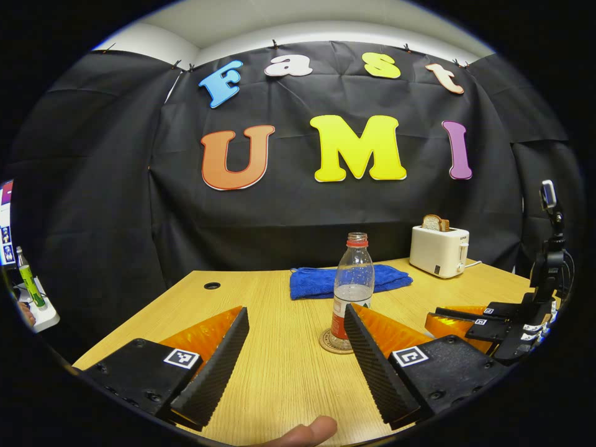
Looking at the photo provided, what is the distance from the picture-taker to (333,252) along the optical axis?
0.614 m

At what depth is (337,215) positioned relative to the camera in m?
0.594

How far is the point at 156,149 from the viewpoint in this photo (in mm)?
545

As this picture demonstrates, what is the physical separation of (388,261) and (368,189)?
0.293 m

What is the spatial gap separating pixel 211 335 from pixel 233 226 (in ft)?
1.709

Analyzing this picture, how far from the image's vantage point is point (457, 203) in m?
0.596

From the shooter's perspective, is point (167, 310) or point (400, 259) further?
point (400, 259)

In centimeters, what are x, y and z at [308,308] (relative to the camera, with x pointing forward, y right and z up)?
(37.0, 2.2, -19.6)

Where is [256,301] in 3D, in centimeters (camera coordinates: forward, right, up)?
(40.5, -9.2, -19.7)

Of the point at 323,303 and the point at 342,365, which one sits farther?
the point at 323,303

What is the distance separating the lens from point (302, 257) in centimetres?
61.0

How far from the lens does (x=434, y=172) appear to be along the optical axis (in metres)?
0.580

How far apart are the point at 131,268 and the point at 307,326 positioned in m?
0.610

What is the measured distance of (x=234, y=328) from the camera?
0.102 meters

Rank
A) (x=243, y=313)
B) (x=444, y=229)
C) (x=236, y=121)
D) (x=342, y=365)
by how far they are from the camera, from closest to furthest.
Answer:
(x=243, y=313) → (x=342, y=365) → (x=444, y=229) → (x=236, y=121)

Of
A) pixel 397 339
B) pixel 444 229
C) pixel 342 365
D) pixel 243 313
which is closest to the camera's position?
pixel 397 339

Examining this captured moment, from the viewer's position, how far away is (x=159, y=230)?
1.884ft

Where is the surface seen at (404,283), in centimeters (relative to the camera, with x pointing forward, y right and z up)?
(43.3, 27.1, -17.2)

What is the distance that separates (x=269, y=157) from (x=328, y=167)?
0.184 m

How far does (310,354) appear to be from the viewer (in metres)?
0.228

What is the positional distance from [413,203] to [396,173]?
0.130 metres

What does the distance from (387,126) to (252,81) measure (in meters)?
0.534

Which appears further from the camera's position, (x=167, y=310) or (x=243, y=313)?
(x=167, y=310)
